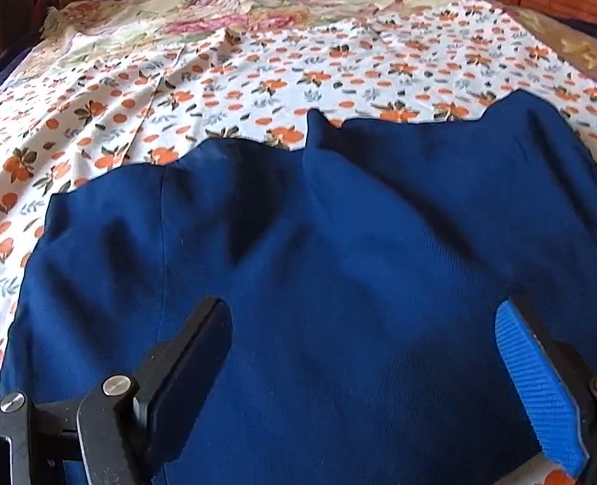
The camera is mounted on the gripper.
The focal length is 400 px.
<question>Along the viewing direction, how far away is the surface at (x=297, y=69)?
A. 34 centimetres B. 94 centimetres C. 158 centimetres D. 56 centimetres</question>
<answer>D.</answer>
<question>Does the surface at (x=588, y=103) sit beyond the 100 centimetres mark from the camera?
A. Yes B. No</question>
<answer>B.</answer>
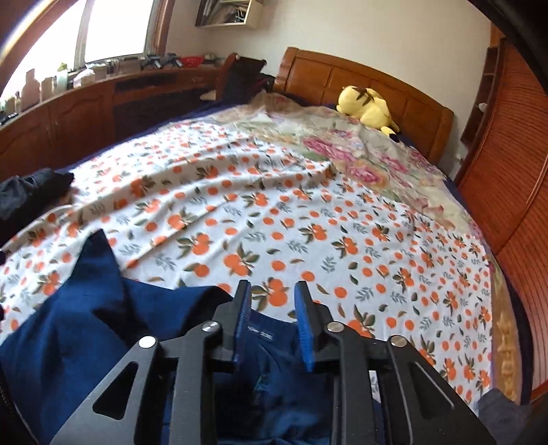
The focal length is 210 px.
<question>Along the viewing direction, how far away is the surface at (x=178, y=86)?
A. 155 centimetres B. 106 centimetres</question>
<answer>B.</answer>
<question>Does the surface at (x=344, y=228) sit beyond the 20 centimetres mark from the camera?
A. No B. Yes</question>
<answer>B.</answer>
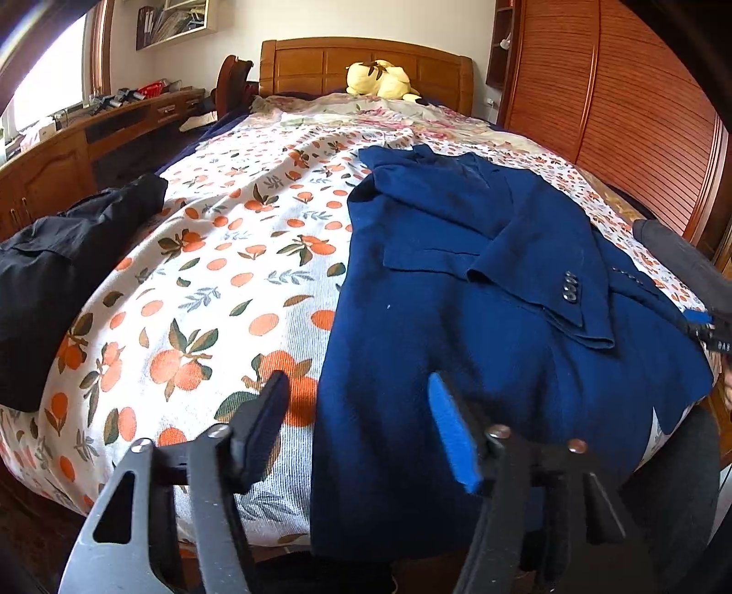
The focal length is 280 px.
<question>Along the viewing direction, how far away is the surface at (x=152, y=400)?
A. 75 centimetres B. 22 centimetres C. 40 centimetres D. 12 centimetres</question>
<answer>D.</answer>
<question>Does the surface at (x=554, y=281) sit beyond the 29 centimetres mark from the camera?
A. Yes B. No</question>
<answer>B.</answer>
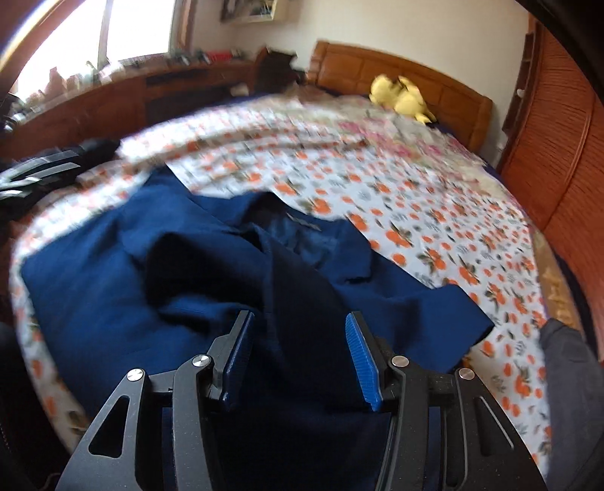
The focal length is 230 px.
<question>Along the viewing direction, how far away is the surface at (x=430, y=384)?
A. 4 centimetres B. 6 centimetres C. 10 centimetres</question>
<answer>B.</answer>
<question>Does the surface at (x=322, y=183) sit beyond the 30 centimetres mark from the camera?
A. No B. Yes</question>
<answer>B.</answer>
